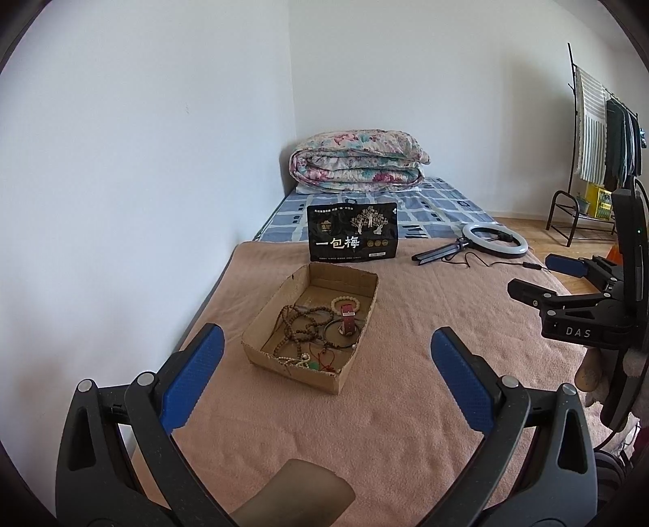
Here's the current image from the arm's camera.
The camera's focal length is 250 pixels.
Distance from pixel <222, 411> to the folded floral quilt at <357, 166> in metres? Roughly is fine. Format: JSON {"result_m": 1.22}
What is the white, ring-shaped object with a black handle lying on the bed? It looks like a ring light.
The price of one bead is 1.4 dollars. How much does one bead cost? One bead costs 1.4 dollars.
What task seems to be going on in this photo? Handling beaded jewelry in a box
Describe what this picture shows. Black grippers with blue pads are held over a bed with a pinkish-brown blanket, where an open box of beaded bracelets sits near a black bag, a ring-shaped light and a folded floral quilt.
